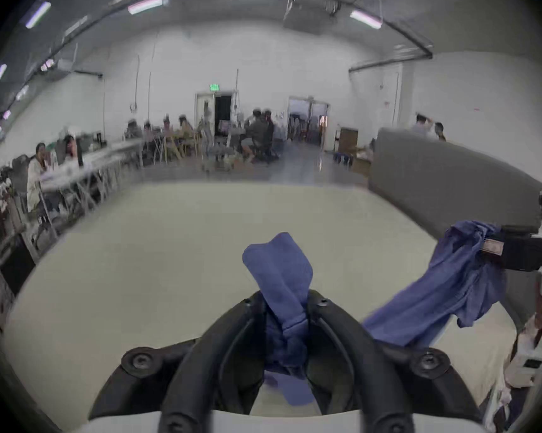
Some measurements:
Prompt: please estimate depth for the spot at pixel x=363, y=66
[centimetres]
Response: 449.7cm or so.

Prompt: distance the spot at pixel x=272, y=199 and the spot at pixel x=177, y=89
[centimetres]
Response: That's roughly 695.5cm.

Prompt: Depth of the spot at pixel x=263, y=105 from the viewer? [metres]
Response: Looks like 5.855m.

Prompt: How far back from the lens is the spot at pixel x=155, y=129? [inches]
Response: Roughly 155.7in from the viewpoint.

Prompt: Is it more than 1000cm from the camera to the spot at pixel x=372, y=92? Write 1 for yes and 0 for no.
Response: 0

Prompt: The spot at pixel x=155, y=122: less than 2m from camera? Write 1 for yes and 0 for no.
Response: 0

